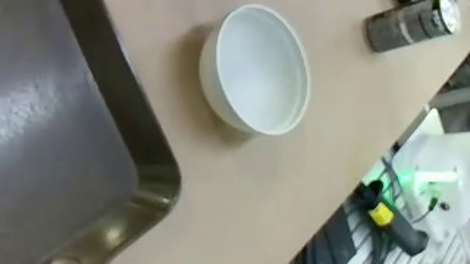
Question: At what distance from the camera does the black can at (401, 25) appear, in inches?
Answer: 24in

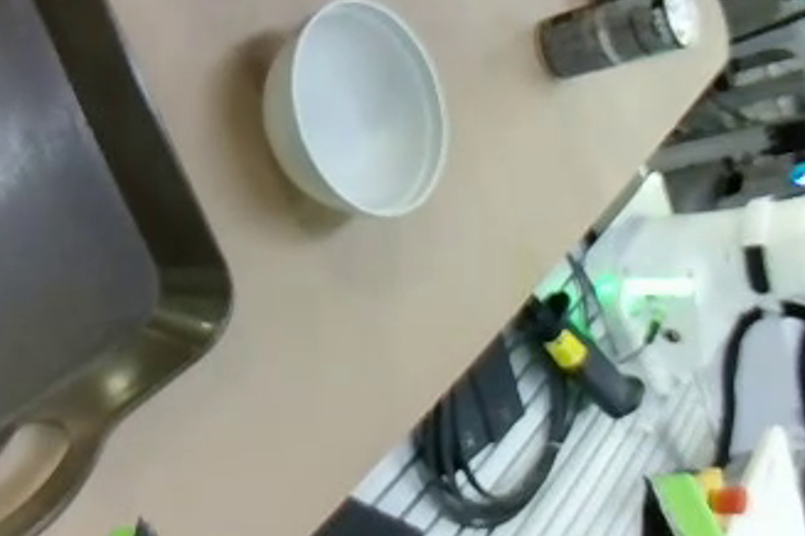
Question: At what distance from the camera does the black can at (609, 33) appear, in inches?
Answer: 24in

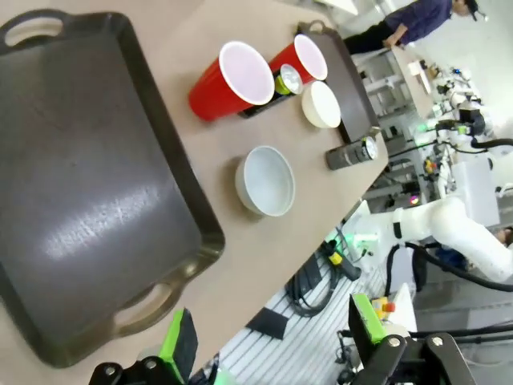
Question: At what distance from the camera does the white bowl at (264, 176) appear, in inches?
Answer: 19in

